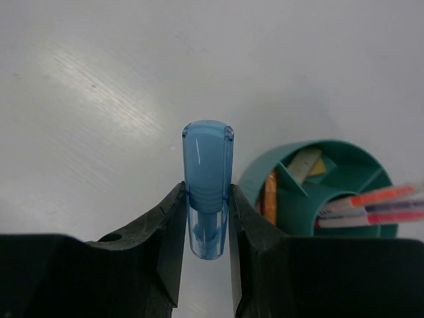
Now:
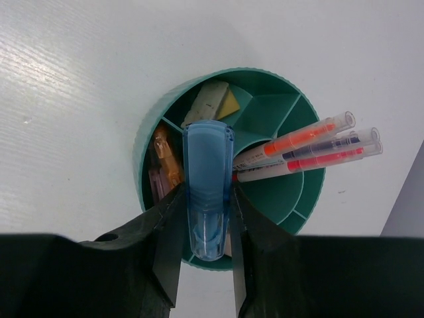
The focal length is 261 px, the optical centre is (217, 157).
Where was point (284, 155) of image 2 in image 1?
[366, 208]
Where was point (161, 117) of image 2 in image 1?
[279, 162]
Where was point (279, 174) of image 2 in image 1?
[359, 225]
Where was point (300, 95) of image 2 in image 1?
[381, 168]
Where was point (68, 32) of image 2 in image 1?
[213, 98]
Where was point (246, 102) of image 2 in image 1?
[331, 169]
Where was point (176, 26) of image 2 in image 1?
[284, 105]
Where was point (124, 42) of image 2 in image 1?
[246, 109]
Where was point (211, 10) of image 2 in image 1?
[311, 98]
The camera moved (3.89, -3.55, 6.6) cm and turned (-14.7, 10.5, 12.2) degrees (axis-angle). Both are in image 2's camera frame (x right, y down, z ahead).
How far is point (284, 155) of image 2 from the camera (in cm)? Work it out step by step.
Match in image 1: (366, 208)
Lens distortion: small
Without the rotation = (366, 208) rotated by (14.7, -10.5, -12.2) degrees = (308, 114)
Disparity in y = 114 − 155 = -41 px
Pixels from centre = 114 − 157 = -43 px
Depth = (focal length × move down − pixels from centre × move ahead) / disparity = (261 × (-3.55) − (-43) × 6.6) / (-41) = (-926.55 − (-283.8)) / (-41) = -642.75 / (-41) = 15.7 cm
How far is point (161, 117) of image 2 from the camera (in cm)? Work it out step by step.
Match in image 1: (279, 162)
Lens distortion: small
Without the rotation = (279, 162) rotated by (14.7, -10.5, -12.2) degrees = (224, 87)
Disparity in x = 224 − 161 = 63 px
Pixels from centre = 224 − 217 = 7 px
Depth = (focal length × move right − pixels from centre × move ahead) / disparity = (261 × 3.89 − 7 × 6.6) / 63 = (1015.29 − 46.2) / 63 = 969.09 / 63 = 15.4 cm
